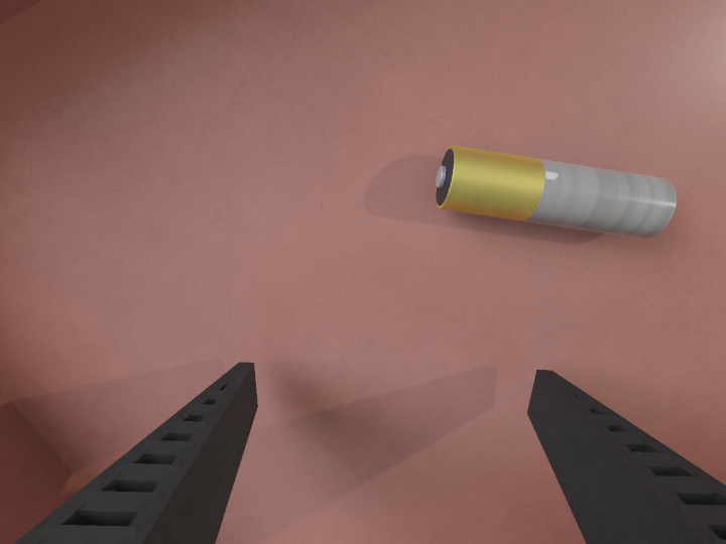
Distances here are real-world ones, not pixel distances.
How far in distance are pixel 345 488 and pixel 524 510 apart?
0.061 metres

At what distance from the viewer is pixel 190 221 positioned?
0.097m

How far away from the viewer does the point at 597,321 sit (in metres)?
0.107

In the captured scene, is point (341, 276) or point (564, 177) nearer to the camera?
point (564, 177)

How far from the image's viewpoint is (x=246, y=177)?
0.094 meters

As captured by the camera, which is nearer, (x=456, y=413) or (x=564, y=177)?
(x=564, y=177)

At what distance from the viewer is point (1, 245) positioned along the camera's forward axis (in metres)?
0.099

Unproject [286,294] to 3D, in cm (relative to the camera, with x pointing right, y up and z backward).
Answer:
(-2.1, -0.6, -10.3)

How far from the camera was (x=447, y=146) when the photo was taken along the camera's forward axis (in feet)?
0.303

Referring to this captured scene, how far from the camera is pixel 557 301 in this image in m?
0.105

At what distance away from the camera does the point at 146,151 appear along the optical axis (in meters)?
0.092

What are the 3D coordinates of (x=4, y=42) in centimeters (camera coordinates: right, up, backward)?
(-8.0, 5.1, -8.5)

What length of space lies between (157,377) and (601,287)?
0.418ft

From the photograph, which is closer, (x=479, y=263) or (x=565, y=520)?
(x=479, y=263)

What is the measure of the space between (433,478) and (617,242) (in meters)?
0.089

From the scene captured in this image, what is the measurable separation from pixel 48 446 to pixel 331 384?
9.0 centimetres

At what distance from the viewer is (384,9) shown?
3.29 inches
